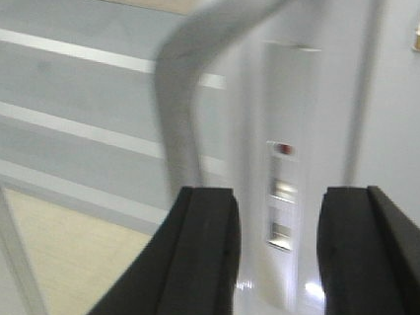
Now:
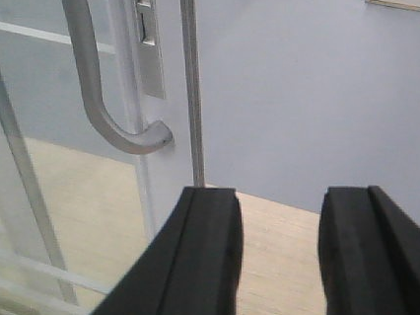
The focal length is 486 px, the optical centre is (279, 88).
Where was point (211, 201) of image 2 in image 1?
on the gripper
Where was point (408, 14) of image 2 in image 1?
out of view
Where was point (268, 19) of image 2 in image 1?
hidden
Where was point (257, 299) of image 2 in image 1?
out of view
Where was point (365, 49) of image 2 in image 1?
[413, 103]
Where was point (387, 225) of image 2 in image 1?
on the gripper
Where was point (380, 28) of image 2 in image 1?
out of view
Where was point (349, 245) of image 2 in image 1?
on the gripper
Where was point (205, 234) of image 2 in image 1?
on the gripper
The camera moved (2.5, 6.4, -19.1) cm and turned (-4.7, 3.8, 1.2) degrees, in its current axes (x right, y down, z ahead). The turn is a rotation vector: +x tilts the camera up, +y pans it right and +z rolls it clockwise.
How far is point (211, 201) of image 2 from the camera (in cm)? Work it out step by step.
Same point in image 1: it moves with the camera, so can't triangulate
Estimated depth ≈ 10.5 cm
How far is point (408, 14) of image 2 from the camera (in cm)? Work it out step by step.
Same point in image 1: out of view, so can't triangulate
Estimated depth ≈ 250.0 cm
